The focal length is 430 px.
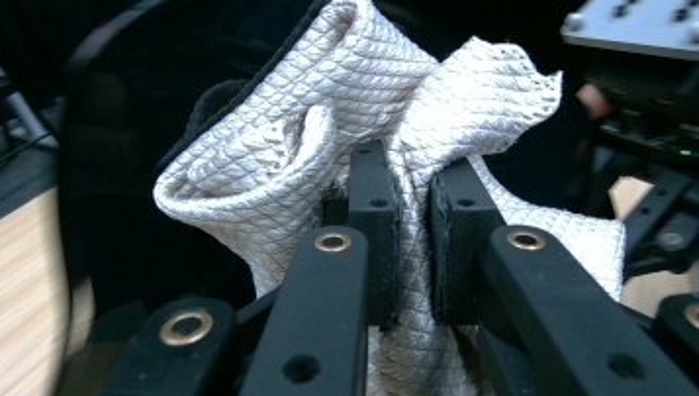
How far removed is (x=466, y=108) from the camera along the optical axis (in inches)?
3.86

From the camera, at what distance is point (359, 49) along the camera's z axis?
3.87 inches

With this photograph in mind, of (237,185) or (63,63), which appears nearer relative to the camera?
(237,185)

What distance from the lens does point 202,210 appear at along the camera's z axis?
0.096m

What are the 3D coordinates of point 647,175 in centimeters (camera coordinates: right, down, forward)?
(12.7, -1.0, 17.3)

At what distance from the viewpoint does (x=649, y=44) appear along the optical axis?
130mm

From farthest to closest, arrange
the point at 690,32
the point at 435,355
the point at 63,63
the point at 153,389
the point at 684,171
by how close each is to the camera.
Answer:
1. the point at 63,63
2. the point at 684,171
3. the point at 690,32
4. the point at 435,355
5. the point at 153,389

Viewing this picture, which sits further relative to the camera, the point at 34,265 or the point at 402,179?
the point at 34,265

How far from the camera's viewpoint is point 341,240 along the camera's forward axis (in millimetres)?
76

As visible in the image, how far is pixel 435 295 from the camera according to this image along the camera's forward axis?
8.8cm

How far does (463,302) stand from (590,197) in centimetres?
13.6

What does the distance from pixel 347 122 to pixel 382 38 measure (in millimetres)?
22

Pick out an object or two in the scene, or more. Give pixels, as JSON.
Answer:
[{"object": "cloth", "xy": [280, 167]}]

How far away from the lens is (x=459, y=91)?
0.326ft

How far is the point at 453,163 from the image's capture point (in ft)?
0.322

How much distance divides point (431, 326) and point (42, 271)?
402 millimetres

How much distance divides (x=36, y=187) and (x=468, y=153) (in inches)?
72.25

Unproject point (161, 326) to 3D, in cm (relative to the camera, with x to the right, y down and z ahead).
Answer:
(-2.7, 1.8, 6.2)
